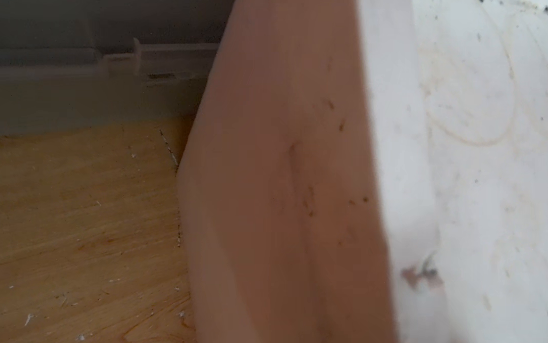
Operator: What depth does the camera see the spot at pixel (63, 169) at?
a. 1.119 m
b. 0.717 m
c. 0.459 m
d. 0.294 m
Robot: d
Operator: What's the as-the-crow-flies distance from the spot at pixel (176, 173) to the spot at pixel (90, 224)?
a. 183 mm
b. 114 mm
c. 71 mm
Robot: c
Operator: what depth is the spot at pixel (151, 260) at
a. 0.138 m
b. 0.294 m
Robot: b
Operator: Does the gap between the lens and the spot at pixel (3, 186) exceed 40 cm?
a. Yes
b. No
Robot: b
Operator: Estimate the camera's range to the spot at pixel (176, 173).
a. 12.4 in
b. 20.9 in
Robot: a
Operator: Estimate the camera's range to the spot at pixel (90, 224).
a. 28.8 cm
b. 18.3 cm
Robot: a
